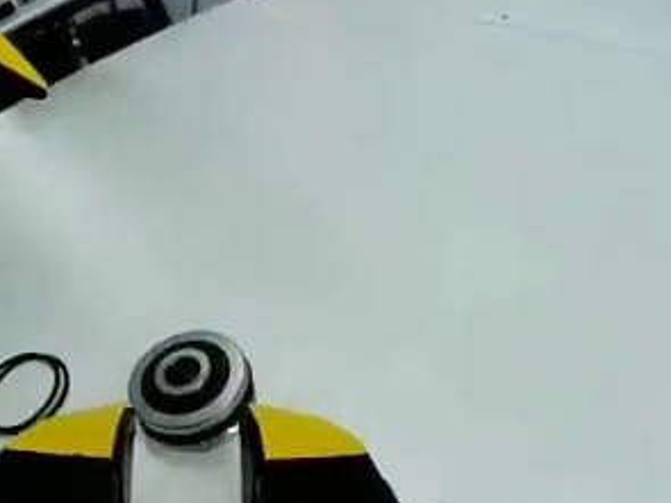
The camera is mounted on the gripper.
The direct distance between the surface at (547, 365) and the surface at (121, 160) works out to 305 mm.
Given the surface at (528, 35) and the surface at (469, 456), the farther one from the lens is the surface at (528, 35).
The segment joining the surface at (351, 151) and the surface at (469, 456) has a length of 194 mm.
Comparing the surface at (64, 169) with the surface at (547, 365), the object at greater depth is the surface at (64, 169).
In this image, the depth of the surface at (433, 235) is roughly 222 mm.
